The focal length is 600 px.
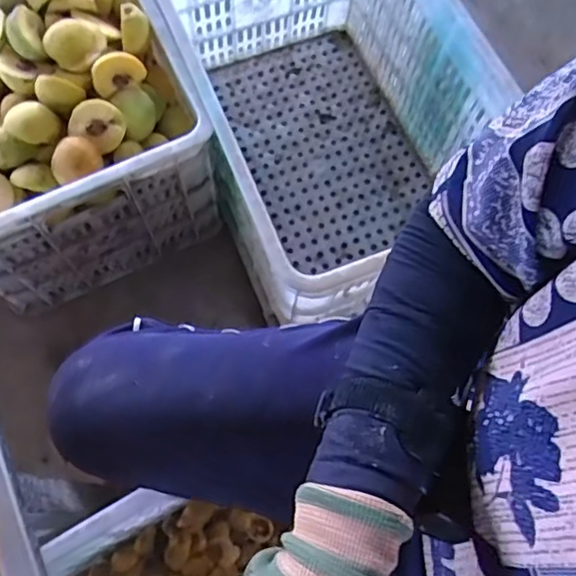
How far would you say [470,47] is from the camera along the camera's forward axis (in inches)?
28.68

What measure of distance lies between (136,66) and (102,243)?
23.4 cm

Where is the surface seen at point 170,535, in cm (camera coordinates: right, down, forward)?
(-14.9, 31.1, 76.6)

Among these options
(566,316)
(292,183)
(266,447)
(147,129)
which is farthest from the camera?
(292,183)

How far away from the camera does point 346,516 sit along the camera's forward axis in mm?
283

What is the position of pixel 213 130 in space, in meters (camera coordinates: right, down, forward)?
(-0.085, -0.178, 0.666)

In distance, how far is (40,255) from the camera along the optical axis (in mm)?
731

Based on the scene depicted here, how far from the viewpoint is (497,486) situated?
11.65 inches

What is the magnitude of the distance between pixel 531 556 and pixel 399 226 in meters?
0.693

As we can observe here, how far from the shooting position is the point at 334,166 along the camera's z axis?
0.952 metres

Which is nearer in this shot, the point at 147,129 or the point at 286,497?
the point at 286,497

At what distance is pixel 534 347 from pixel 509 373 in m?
0.023

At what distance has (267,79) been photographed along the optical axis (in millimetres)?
981

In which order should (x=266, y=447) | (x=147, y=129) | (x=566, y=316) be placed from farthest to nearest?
(x=147, y=129)
(x=266, y=447)
(x=566, y=316)

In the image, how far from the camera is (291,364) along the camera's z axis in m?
0.450

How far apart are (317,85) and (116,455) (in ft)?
2.418

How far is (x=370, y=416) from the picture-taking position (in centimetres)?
30.6

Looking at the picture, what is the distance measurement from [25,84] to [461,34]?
1.737 ft

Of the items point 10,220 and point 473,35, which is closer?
point 10,220

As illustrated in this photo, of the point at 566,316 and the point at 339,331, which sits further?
the point at 339,331

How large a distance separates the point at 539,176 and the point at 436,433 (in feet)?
0.448

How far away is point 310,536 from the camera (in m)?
0.293

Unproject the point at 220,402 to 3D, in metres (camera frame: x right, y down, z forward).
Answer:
(-0.049, 0.082, 0.435)
